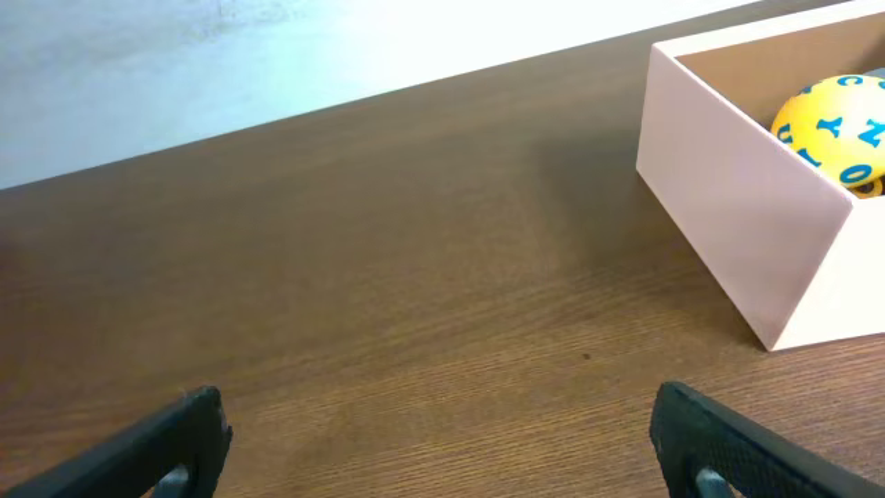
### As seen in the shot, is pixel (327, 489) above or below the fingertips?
below

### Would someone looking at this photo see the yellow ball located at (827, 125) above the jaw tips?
yes

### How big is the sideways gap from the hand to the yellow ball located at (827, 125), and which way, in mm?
216 mm right

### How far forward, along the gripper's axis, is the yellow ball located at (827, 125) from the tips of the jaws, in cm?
18.5 cm

